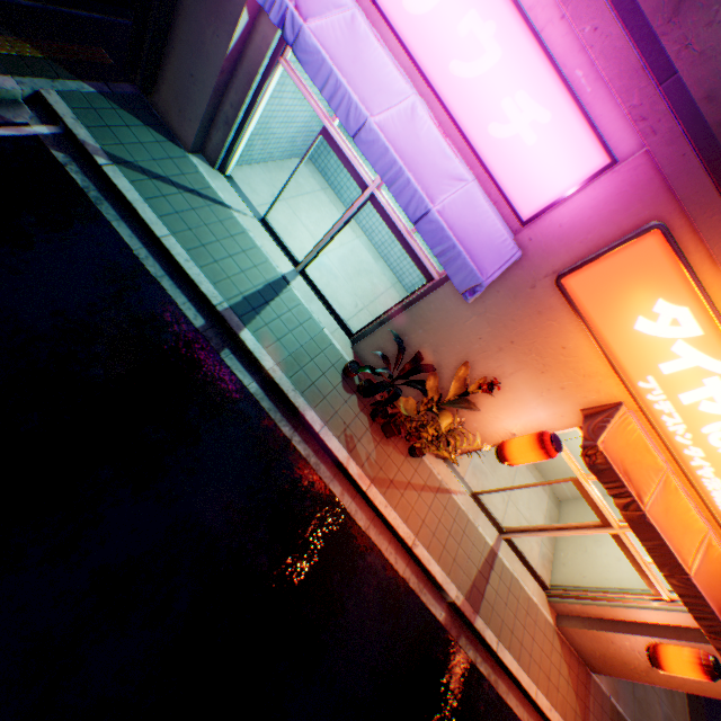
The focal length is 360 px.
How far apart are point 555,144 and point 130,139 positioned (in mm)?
6679

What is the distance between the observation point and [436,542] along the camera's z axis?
7059 mm

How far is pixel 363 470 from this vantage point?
21.7 ft

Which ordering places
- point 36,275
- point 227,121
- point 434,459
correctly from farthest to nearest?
1. point 434,459
2. point 227,121
3. point 36,275

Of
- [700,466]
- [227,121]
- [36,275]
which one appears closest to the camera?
[36,275]

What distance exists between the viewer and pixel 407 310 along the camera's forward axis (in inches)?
256

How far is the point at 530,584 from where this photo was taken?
8.37 m

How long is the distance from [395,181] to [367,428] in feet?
14.4

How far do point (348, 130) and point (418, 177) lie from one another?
1.07m

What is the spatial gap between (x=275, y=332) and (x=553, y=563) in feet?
29.5

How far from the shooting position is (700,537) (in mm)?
5566

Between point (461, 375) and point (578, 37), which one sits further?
point (461, 375)

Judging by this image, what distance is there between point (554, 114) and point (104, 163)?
6483 mm

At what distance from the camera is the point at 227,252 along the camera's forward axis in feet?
21.5

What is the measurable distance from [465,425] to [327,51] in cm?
627

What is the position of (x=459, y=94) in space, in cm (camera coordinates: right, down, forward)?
(120, -324, 438)

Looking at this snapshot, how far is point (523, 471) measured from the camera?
10070 millimetres

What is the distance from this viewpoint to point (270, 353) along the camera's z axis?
20.8ft

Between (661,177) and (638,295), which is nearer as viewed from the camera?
(661,177)

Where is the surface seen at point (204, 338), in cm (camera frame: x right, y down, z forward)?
(-255, -36, 589)

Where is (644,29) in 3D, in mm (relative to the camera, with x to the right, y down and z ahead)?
(2657, -3088, 3367)

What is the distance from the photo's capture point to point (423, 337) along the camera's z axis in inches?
260

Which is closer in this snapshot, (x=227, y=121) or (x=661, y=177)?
(x=661, y=177)
